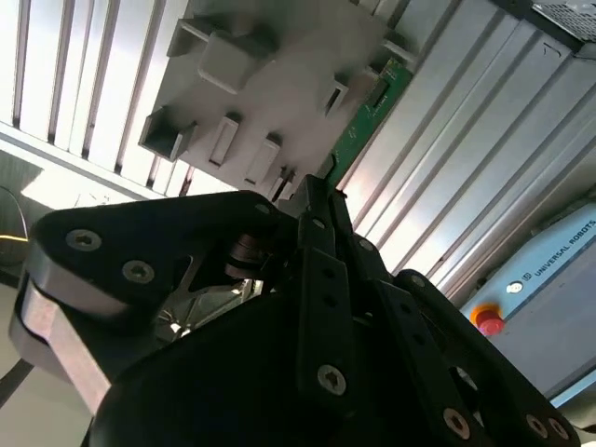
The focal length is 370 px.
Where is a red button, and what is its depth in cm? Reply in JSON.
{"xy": [489, 321], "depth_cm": 42.1}
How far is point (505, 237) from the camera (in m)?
0.431
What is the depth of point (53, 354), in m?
0.081
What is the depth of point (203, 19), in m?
0.336
